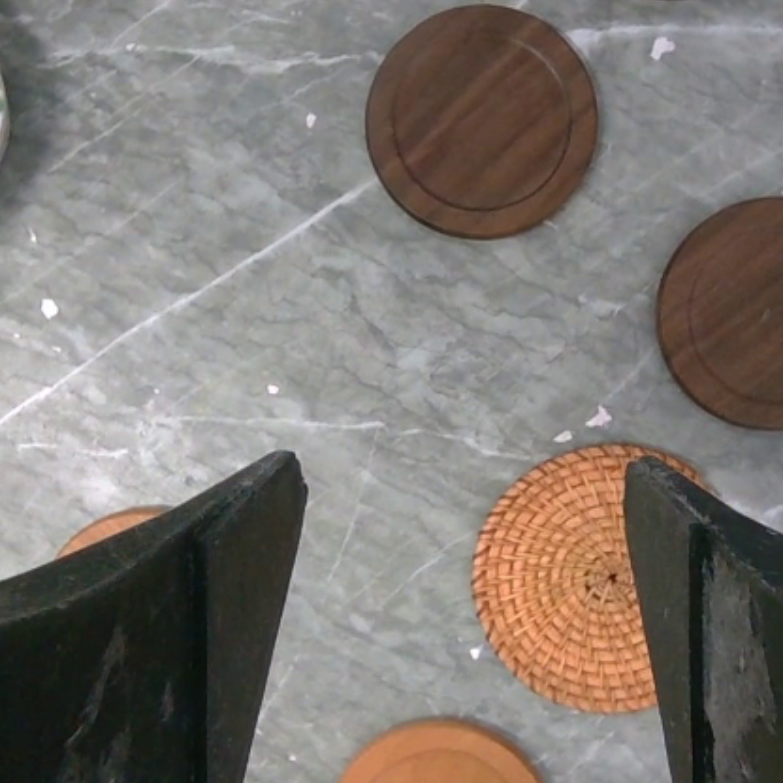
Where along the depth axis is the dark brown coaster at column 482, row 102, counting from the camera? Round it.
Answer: 11 in.
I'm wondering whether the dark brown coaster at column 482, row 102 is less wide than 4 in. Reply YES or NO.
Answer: YES.
